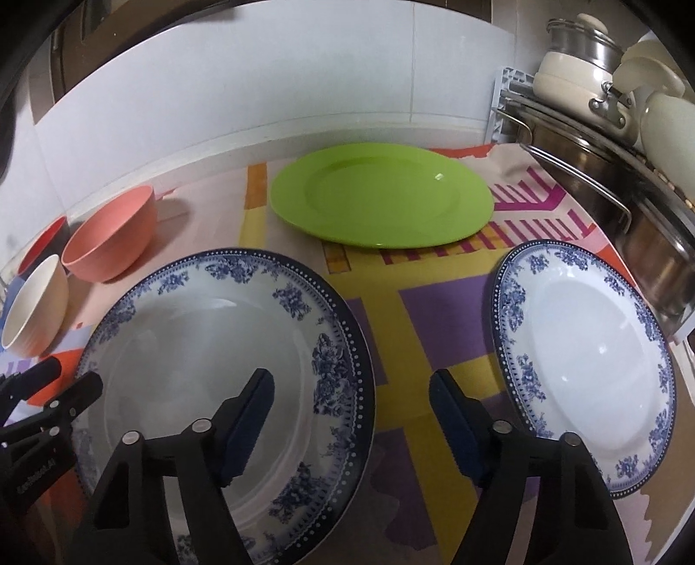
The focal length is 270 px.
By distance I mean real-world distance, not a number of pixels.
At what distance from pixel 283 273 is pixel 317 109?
0.249 meters

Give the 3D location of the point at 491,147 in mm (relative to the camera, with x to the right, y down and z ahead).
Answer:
(212, -231, 319)

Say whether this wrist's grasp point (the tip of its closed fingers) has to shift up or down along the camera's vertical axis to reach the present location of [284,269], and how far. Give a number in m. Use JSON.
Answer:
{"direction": "up", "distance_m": 0.055}

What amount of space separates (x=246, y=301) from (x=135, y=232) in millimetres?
138

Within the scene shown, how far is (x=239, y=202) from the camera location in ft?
0.831

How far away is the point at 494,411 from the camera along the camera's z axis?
0.386 ft

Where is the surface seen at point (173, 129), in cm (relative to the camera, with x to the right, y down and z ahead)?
(-22.8, -21.7, 23.4)

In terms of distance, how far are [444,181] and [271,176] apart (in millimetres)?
195

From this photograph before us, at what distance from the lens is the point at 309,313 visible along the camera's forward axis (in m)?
0.148

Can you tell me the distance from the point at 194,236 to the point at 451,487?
0.276 metres

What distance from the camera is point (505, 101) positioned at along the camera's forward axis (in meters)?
0.257

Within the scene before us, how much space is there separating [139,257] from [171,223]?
0.184 ft

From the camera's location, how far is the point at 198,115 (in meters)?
0.234

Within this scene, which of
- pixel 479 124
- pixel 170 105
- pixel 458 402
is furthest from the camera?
pixel 479 124

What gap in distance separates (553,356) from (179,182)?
42.8cm

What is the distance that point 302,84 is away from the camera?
24.5 cm

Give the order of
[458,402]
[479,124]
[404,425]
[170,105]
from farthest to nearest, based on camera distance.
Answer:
[479,124] > [170,105] > [404,425] > [458,402]

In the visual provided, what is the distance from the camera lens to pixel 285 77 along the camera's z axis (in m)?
0.232

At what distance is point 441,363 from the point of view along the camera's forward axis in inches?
5.43

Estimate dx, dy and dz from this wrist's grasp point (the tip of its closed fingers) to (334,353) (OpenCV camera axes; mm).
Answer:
(-10, -10, 1)

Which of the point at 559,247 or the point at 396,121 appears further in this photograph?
the point at 396,121

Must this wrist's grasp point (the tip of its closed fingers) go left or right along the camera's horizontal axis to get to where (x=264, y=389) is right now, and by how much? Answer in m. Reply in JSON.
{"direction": "left", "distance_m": 0.035}

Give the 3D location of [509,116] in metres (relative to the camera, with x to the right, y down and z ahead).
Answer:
(0.202, -0.234, 0.238)

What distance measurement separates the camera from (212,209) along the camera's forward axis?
248 millimetres

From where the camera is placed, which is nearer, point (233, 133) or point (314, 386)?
point (314, 386)

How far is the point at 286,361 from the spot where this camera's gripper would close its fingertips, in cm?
3.7

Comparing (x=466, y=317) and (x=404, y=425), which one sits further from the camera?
(x=466, y=317)
